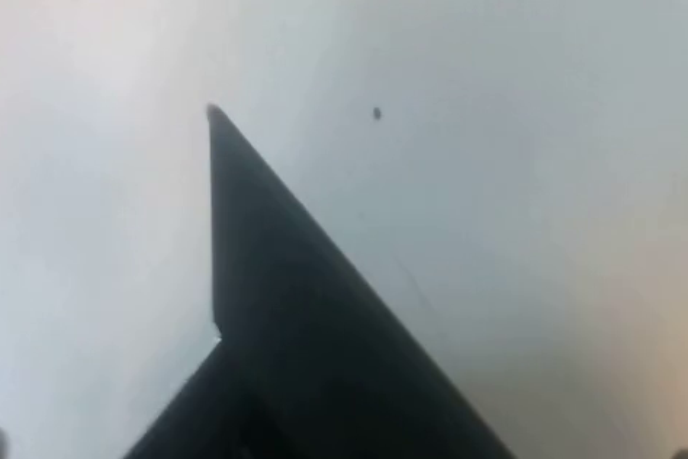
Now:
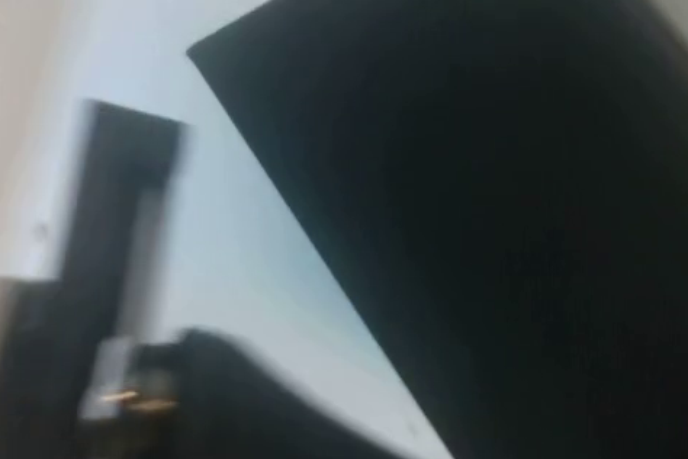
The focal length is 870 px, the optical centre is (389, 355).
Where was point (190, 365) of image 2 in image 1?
moved
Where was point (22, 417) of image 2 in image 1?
out of view
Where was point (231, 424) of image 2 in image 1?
out of view
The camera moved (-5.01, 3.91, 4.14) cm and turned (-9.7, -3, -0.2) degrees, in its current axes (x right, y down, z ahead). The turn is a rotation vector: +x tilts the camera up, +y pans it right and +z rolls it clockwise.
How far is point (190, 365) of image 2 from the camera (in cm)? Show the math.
Same point in image 1: it moved, so can't triangulate
Depth by eye ≈ 14.6 cm
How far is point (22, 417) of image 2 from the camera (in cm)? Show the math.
Same point in image 1: out of view, so can't triangulate
Depth by eye ≈ 13.0 cm
